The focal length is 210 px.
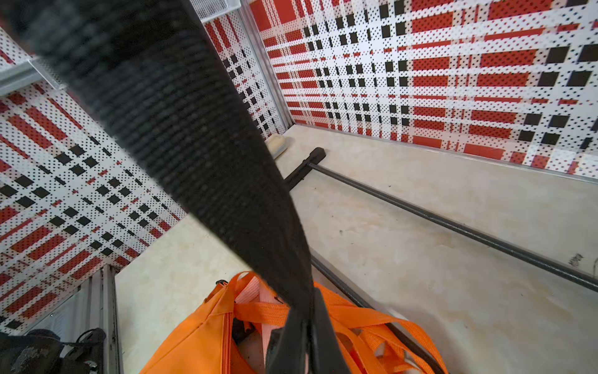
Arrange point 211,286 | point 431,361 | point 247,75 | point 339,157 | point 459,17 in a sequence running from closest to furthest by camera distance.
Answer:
point 431,361 → point 459,17 → point 211,286 → point 339,157 → point 247,75

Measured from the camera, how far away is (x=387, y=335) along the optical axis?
0.834 feet

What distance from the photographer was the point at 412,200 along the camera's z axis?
414mm

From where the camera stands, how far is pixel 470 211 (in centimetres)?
36.2

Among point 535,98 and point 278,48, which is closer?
point 535,98

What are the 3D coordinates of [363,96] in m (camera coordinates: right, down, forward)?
(0.172, -0.226, 0.579)

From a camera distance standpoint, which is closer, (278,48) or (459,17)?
(459,17)

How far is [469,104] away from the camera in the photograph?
1.378ft

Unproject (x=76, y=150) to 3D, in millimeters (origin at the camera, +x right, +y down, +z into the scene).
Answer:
(-540, -75, 503)

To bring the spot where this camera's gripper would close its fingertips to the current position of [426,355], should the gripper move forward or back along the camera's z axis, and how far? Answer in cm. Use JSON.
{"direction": "forward", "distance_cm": 13.9}

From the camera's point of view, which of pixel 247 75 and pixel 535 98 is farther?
pixel 247 75

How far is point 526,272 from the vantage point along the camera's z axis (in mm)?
281

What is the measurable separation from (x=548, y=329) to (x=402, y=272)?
6.12 inches

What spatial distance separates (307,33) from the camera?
0.56 m

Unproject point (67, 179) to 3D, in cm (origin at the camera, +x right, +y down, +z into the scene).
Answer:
(-56.5, -1.1, 50.4)

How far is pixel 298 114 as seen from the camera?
32.58 inches

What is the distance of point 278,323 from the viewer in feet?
0.24

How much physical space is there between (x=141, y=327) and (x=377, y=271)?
1.568 feet

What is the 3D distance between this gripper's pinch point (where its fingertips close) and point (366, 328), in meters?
0.23

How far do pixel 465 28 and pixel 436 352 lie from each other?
450 millimetres

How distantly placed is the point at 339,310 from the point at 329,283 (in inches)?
2.40

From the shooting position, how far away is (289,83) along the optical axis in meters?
0.74

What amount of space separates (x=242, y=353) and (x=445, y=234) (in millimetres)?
372

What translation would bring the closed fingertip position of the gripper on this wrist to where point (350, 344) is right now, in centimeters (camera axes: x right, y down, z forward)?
(5.9, 13.0, 15.7)

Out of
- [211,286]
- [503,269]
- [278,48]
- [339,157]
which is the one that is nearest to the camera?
[503,269]

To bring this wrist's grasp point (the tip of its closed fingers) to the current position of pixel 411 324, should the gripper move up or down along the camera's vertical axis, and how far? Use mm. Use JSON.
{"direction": "down", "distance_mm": 105}

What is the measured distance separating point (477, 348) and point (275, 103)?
31.56 inches
